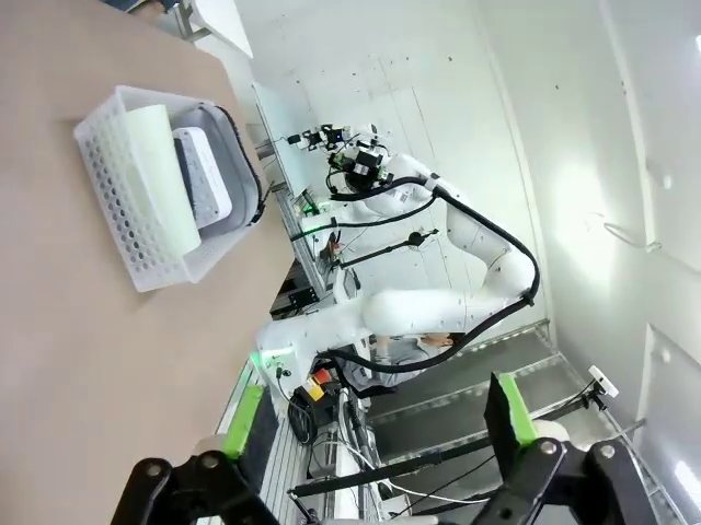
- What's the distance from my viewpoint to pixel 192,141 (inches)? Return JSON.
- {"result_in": 18}
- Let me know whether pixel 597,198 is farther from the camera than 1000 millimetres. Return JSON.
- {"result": true}
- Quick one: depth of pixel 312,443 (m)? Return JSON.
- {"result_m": 1.10}
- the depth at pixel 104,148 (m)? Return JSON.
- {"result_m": 0.33}
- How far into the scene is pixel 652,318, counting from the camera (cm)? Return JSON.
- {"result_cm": 214}
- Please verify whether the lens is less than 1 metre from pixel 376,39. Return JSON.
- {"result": false}
